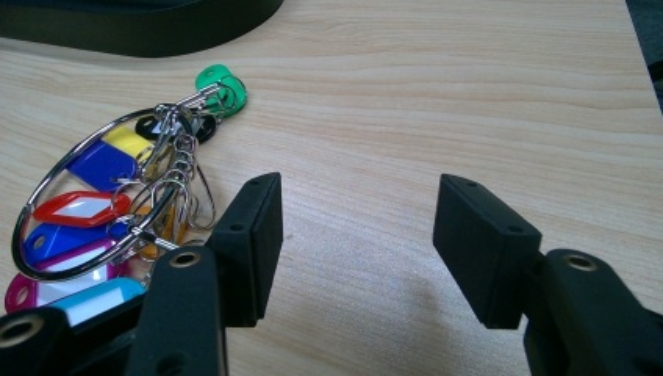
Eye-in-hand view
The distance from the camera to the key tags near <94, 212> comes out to one hundred forty millimetres.
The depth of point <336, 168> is one hundred fifty-six millimetres.
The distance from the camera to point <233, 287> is seventy-four millimetres.
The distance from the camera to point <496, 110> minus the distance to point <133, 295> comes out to fifty millimetres.
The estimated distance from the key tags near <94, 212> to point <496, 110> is one hundred eighty-nine millimetres.
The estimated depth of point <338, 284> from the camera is one hundred twenty-three millimetres.
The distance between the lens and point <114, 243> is one hundred eighteen millimetres.
